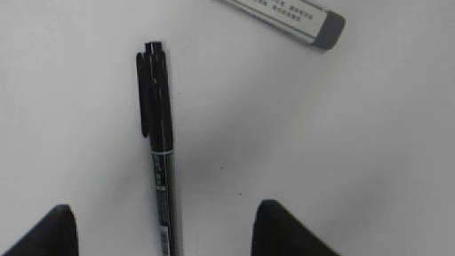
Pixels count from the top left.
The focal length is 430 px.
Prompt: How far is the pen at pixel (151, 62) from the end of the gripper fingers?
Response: 9.3 cm

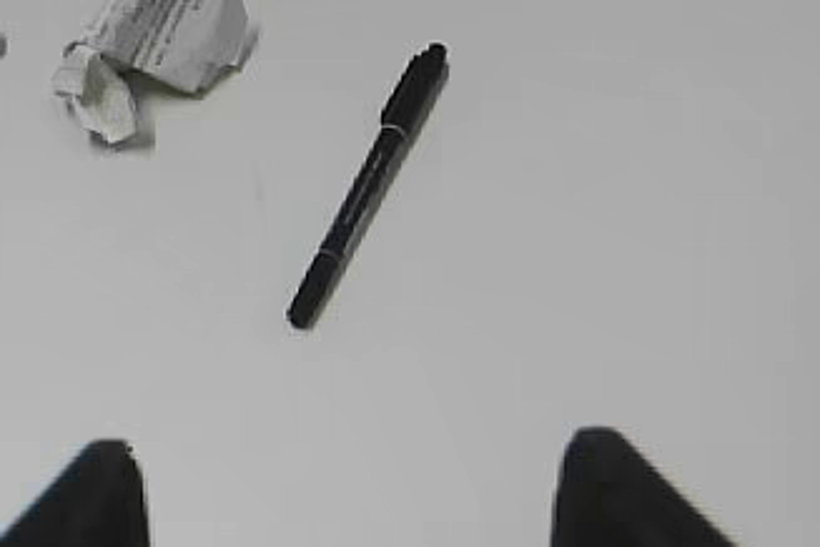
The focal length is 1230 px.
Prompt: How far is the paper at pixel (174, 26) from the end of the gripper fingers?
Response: 37.0 cm

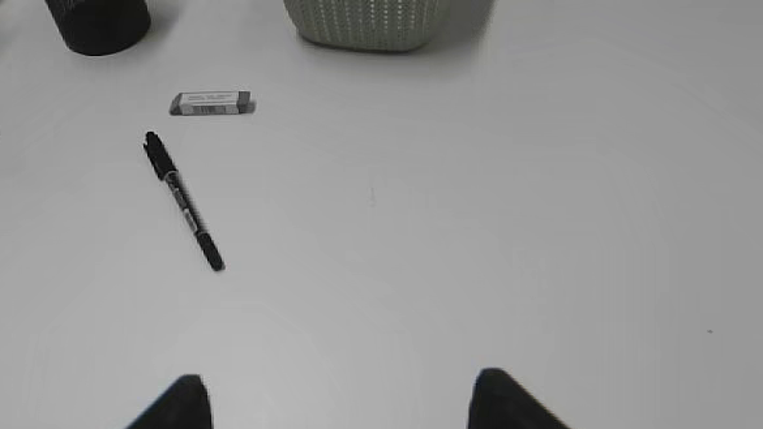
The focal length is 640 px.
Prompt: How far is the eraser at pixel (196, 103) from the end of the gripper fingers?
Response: 42.3 cm

